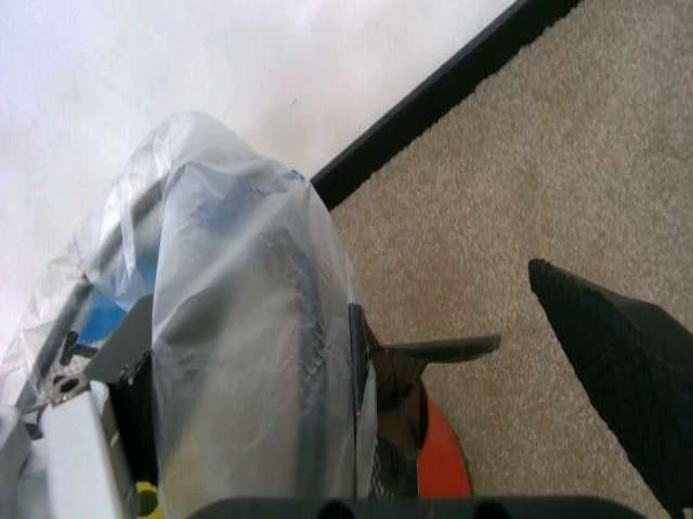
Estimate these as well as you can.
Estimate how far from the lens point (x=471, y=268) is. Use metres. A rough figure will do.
0.38

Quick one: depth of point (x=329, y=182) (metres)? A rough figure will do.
0.49

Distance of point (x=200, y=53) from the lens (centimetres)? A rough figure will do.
37

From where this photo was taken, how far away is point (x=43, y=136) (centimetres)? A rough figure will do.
38

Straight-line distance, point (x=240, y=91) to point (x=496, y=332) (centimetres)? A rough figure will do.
34

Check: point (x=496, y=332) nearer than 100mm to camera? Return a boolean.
false

